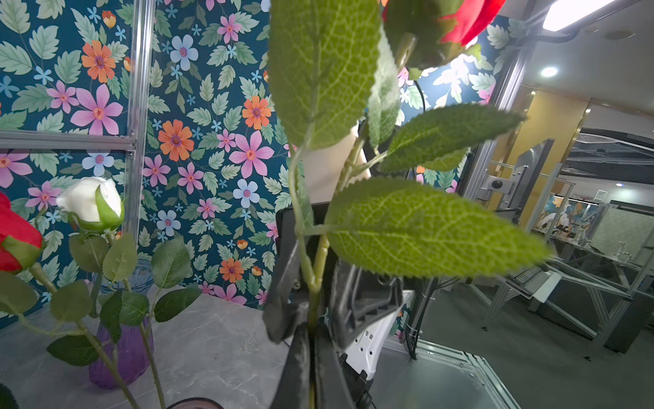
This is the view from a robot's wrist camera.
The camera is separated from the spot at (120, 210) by 0.265 meters.
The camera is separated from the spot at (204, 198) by 0.770 meters.
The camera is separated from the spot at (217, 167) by 0.741 meters.
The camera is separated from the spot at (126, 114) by 0.679 meters.
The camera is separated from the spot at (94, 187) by 0.241 meters.
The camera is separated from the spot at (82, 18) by 0.512 meters.
